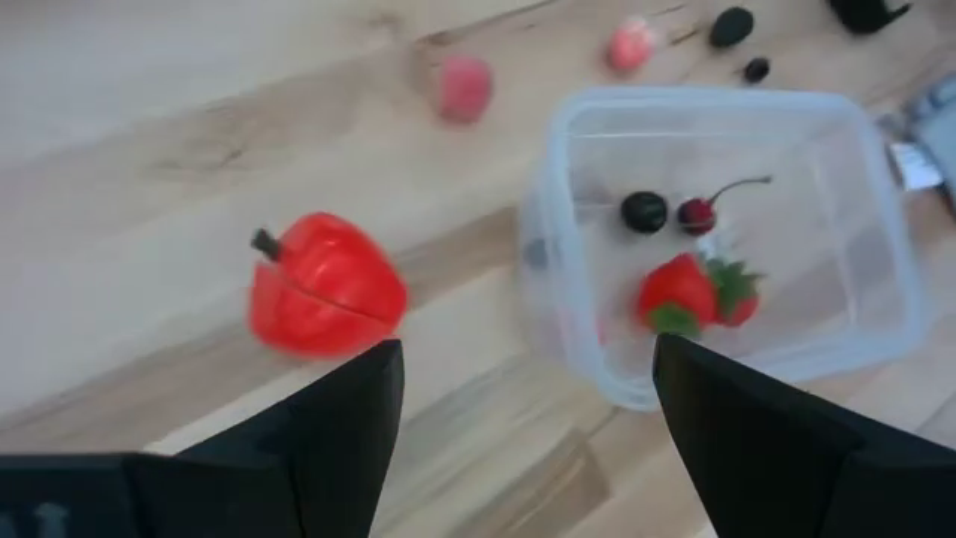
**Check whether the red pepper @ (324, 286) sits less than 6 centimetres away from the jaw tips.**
Nope

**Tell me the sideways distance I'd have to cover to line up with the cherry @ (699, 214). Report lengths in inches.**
right 4.4

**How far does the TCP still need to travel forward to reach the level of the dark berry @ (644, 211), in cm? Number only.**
15.8

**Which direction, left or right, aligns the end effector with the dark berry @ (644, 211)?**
right

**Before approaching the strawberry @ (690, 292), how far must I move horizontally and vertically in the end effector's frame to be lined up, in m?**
right 0.091; down 0.034

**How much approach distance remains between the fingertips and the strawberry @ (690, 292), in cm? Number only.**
12.3

